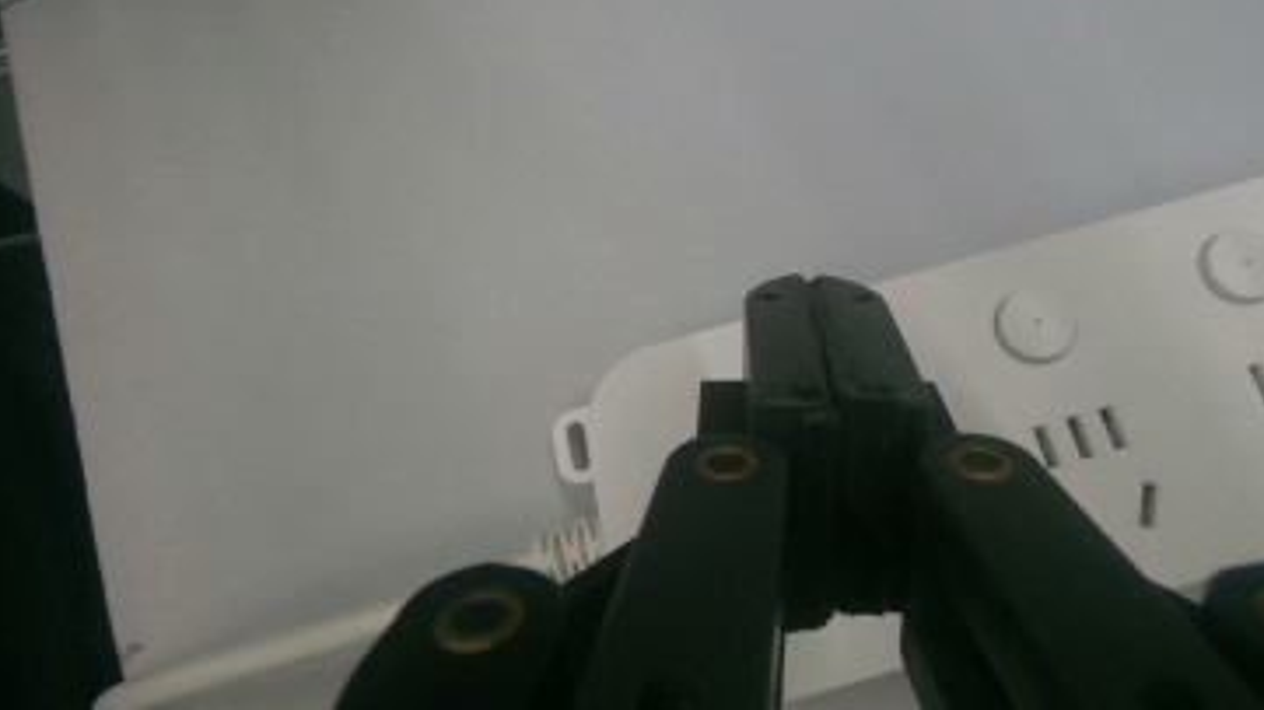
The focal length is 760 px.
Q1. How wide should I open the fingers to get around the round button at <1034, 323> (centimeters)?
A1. 1.4 centimeters.

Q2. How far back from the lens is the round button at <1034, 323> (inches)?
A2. 5.6 inches.

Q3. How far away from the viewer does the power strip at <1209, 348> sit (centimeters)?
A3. 13.9 centimeters.

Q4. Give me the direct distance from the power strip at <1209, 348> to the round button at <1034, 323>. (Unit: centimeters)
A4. 3.2 centimeters.

